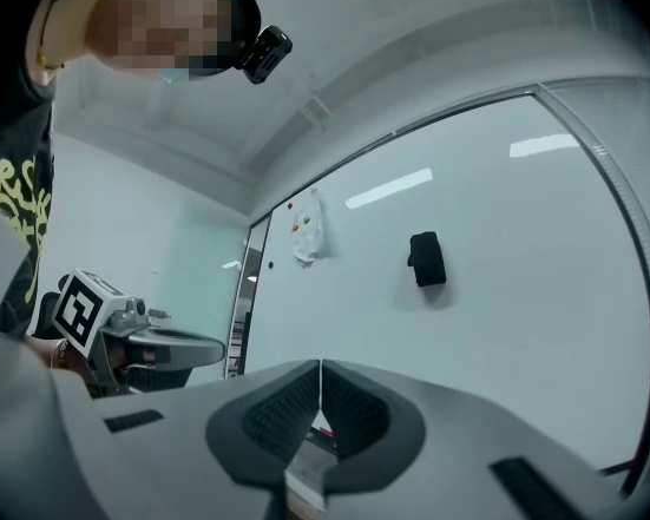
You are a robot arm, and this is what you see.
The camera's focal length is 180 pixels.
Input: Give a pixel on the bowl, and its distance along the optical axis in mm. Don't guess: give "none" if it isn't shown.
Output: none
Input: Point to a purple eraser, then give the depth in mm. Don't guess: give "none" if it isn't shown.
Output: none
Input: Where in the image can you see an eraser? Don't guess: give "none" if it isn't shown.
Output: [425, 260]
